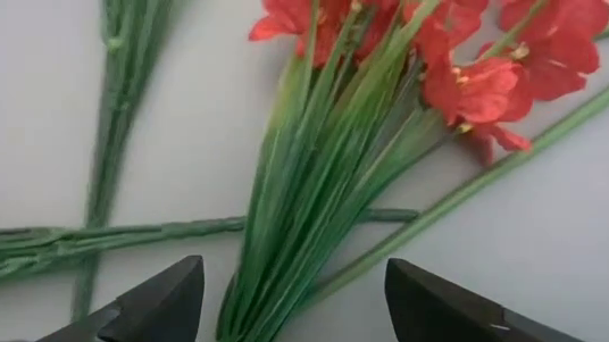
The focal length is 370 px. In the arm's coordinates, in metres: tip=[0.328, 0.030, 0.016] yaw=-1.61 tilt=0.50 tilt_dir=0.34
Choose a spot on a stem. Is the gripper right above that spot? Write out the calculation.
Stem: at (358, 267)
Going straight down, the gripper lands at: (302, 266)
Offset right in the picture: about 0.018 m
Offset up in the picture: about -0.001 m
Picture right, in the arm's axes = (cos(yaw), sin(yaw)) = (cos(-1.61), sin(-1.61)) = (-0.039, -0.999)
Picture up, in the arm's axes = (-sin(yaw), cos(yaw)) = (0.999, -0.039)
Move = offset right * picture right + offset up * picture up = 0.018 * (-0.039, -0.999) + (-0.001) * (0.999, -0.039) = (-0.002, -0.018) m
New position = tip + move = (0.328, 0.030) + (-0.002, -0.018) = (0.326, 0.012) m
Distance to move = sqrt((-0.002)^2 + (-0.018)^2) = 0.018 m
Lined up (within 0.02 m)? 0.018 < 0.02, so yes
